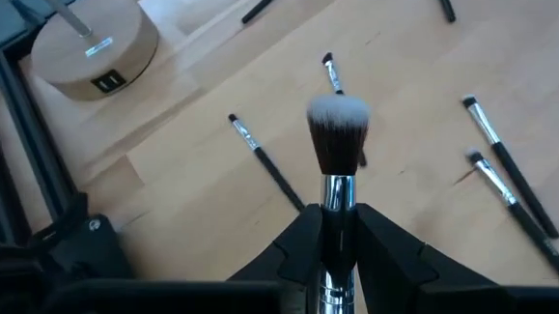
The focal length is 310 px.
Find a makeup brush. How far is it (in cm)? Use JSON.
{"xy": [470, 102], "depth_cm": 28.3}
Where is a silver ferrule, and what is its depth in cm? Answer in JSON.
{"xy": [483, 165], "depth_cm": 25.8}
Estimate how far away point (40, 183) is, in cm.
29.9
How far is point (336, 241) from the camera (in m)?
0.095
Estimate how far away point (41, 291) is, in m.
0.197
